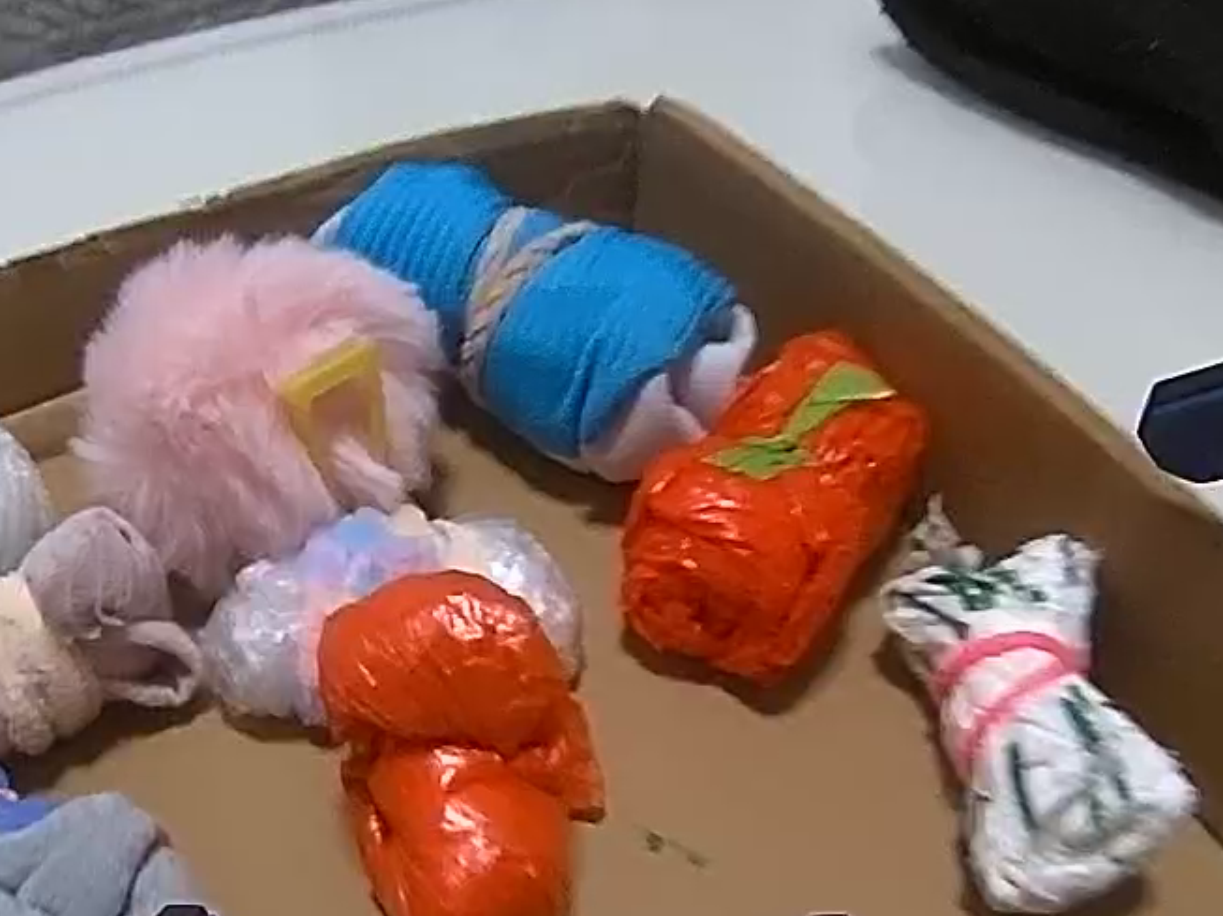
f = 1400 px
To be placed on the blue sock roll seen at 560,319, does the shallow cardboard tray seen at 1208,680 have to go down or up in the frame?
up
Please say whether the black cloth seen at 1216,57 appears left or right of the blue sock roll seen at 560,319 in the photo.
right
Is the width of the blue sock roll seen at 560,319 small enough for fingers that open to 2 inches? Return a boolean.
true
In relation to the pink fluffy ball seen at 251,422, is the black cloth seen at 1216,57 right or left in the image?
right
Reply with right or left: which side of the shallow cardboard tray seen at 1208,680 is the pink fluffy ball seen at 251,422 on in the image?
left
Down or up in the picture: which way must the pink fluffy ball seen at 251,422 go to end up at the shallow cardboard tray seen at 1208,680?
down
